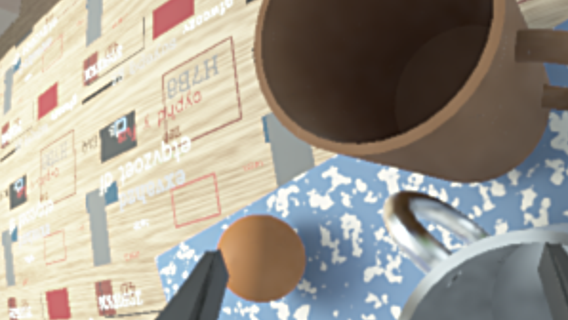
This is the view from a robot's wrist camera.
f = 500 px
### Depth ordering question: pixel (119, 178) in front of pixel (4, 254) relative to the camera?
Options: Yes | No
Yes

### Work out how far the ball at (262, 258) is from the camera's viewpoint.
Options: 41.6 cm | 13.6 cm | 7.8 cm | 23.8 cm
23.8 cm

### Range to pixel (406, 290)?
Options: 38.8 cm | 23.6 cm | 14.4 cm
23.6 cm

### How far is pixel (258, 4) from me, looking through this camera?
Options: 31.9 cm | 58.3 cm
31.9 cm

